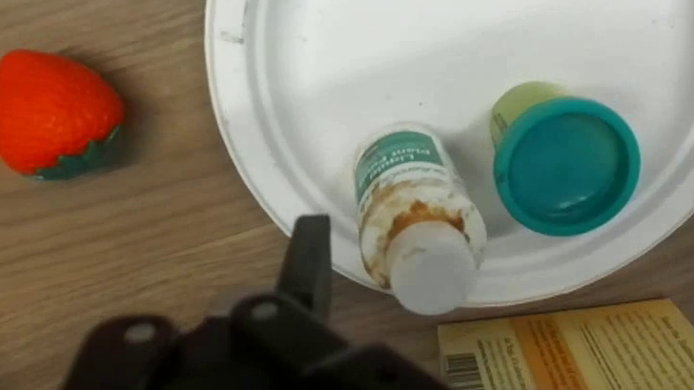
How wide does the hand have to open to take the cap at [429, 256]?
about 2.6 centimeters
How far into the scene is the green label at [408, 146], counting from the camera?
about 26.3 centimeters
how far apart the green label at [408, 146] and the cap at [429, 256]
about 6.6 centimeters
